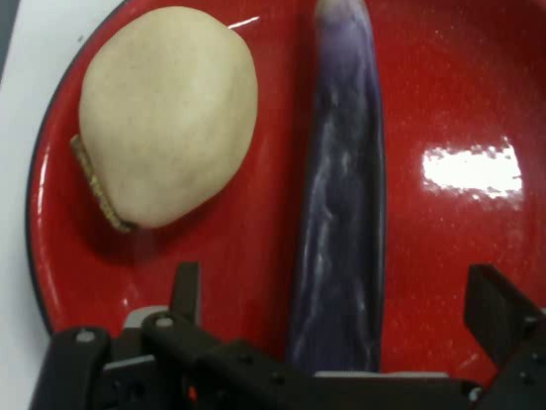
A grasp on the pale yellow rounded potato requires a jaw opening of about eight centimetres.
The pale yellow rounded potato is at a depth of twenty-two centimetres.
